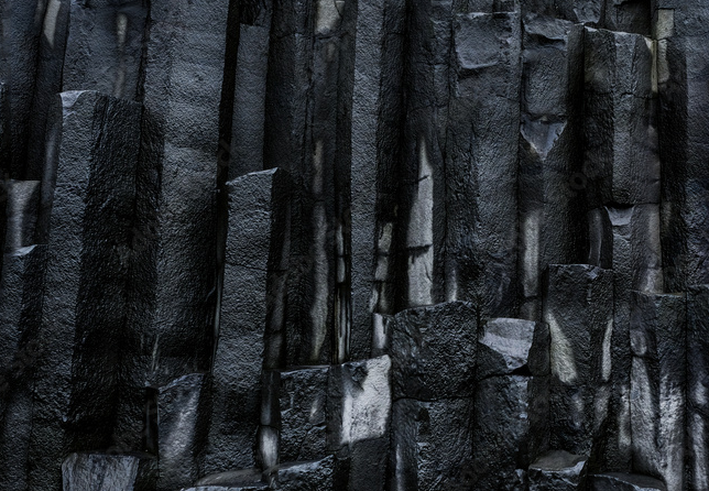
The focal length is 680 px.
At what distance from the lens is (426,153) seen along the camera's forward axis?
7831 millimetres

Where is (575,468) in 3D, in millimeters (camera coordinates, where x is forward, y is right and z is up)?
(6206, 2079, -2102)

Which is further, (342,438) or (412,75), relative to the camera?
(412,75)

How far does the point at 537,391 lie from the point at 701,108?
3754 mm

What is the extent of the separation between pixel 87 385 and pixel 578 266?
5.24 metres

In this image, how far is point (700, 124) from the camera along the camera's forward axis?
7.36 metres

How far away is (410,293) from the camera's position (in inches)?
301

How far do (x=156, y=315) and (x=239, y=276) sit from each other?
982 mm

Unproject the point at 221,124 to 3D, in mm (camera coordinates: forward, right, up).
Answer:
(8182, -1526, 1402)

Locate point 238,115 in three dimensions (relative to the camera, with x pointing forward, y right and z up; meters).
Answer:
(8.47, -1.38, 1.57)

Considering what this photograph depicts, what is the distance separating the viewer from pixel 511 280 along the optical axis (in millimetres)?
7254

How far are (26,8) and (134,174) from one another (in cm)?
314

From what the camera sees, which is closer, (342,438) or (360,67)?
(342,438)

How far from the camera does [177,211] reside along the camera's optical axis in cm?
778

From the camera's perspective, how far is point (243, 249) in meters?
7.42

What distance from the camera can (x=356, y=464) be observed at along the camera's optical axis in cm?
684

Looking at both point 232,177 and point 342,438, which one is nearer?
point 342,438

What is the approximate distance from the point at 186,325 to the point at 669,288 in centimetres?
533

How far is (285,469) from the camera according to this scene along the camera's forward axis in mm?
6533

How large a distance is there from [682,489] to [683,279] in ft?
7.26

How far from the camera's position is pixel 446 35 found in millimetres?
8087
